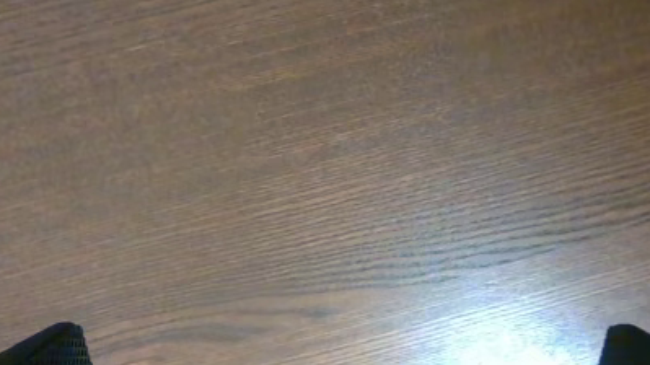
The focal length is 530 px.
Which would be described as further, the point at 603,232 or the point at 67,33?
the point at 603,232

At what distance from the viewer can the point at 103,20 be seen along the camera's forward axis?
27.8cm

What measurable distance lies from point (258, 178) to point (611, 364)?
0.222m

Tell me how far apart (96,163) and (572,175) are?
0.266 meters

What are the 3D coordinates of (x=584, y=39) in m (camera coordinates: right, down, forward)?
(0.147, -0.081, 0.290)

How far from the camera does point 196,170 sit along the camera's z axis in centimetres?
29.1

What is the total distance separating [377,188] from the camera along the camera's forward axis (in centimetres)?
29.6

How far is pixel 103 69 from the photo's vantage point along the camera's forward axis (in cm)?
28.2

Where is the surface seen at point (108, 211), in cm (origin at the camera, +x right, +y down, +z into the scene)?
(-11.7, 1.5, 29.2)

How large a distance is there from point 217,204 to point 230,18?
101 mm

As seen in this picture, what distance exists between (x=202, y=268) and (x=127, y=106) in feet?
0.317

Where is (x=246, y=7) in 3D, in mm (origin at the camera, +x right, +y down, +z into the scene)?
(-42, -94, 280)

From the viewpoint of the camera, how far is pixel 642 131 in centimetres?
29.9

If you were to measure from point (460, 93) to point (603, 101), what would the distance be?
0.085 metres

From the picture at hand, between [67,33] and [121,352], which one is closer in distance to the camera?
[67,33]

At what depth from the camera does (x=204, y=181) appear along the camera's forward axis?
292 mm

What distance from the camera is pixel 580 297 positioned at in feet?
1.018

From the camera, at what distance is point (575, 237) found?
0.305 metres

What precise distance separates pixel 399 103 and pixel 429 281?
103 millimetres

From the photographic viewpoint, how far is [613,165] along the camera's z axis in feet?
0.987
